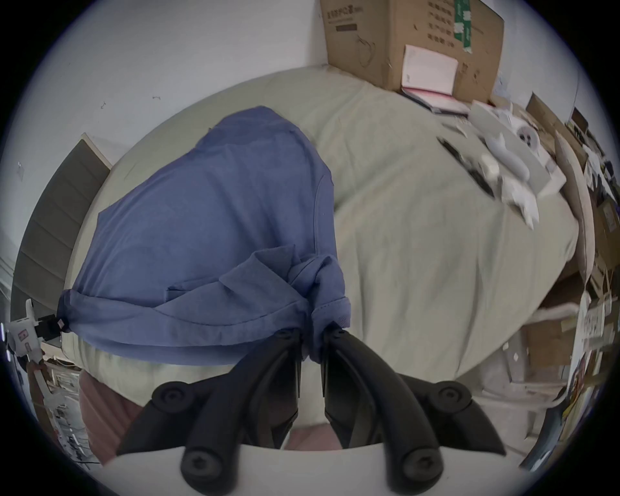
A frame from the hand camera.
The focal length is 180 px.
Operator: If I'm looking through this camera, how far away is pixel (247, 146)? Round it.
Robot: I'd estimate 9 in.
Operator: Distance from camera: which is greater, pixel (216, 103) or pixel (452, 133)?
Robot: My answer is pixel (216, 103).
Operator: What's the depth to pixel (429, 379)? Round it.
Robot: 4 in from the camera.
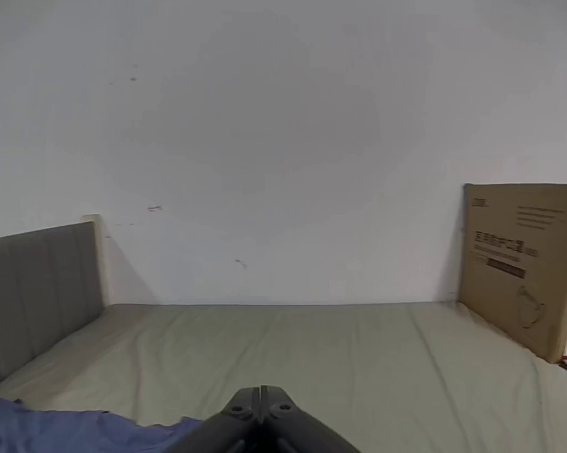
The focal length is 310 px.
Operator: If I'm looking through this camera, how far away is pixel (363, 204)? Round it.
Robot: I'd estimate 46 in.
Operator: What's the depth to pixel (243, 61)? Round it.
Robot: 44 in from the camera.
